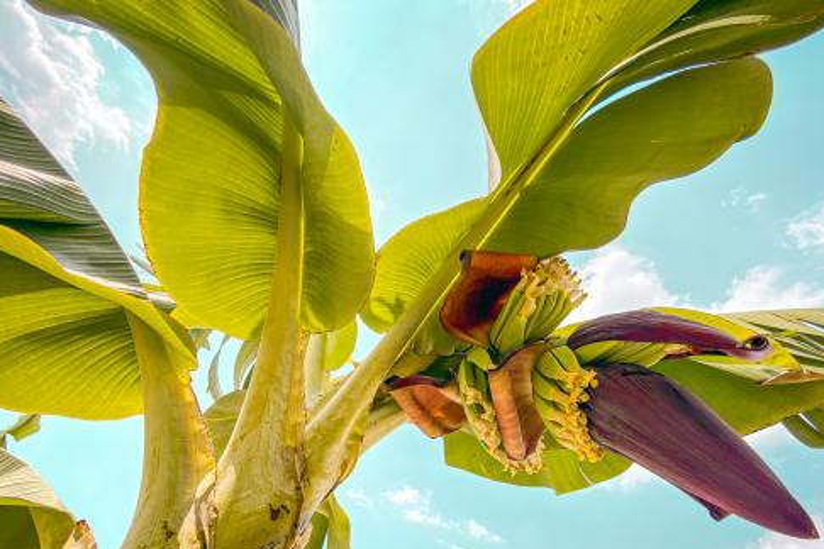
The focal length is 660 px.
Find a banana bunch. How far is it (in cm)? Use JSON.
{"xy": [565, 400], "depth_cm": 69.8}
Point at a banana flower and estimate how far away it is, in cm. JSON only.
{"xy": [592, 393], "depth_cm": 68.5}
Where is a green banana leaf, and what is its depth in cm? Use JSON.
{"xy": [587, 178], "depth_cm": 85.9}
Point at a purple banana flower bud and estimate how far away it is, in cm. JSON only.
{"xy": [689, 448], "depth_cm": 57.9}
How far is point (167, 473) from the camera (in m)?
0.60
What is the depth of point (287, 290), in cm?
72.8
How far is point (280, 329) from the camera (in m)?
0.70
